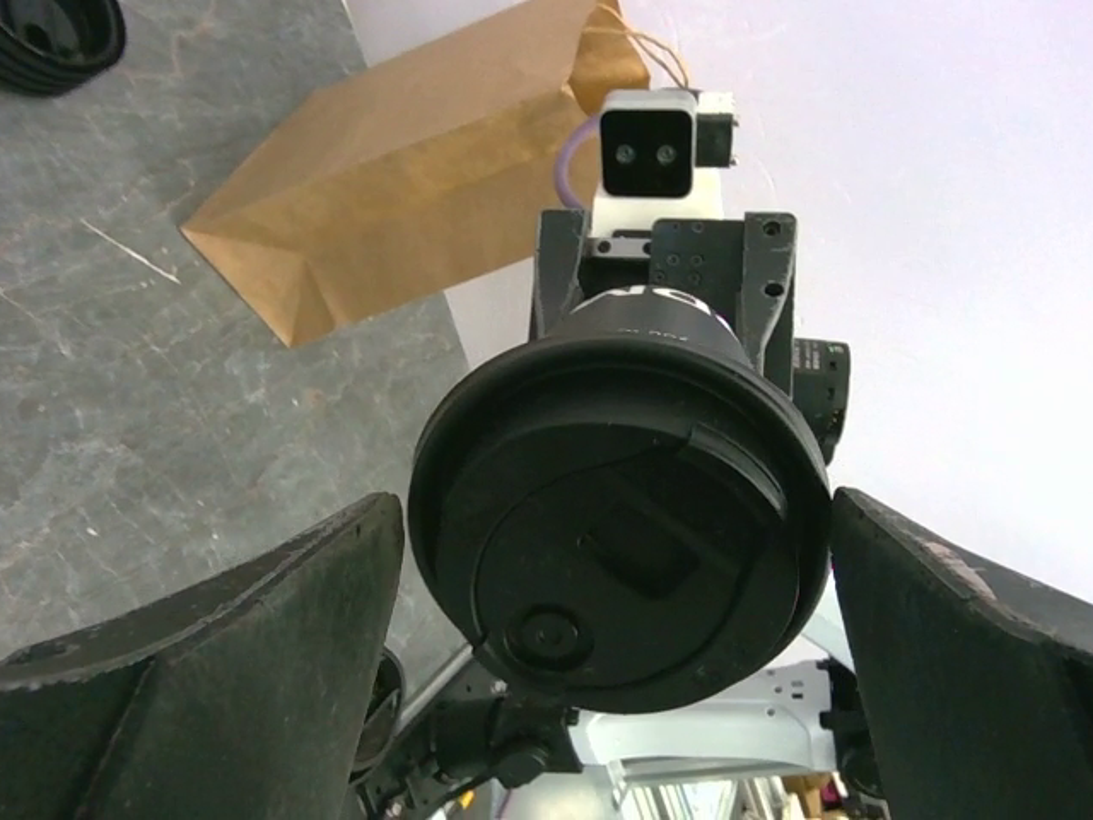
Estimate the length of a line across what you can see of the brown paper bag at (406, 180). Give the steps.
Physical span ≈ 35.7 cm
Endpoints: (211, 264), (648, 77)
Apparent span = √((648 - 211)² + (264 - 77)²) = 475 px
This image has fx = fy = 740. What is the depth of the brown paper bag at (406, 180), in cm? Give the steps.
Distance = focal length × physical span / apparent span = 740 × 35.7 / 475 = 55.6 cm
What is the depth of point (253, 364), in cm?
56.2
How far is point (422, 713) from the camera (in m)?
0.63
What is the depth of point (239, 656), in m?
0.09
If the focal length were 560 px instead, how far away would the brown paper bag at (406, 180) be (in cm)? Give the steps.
Distance = focal length × physical span / apparent span = 560 × 35.7 / 475 = 42.1 cm
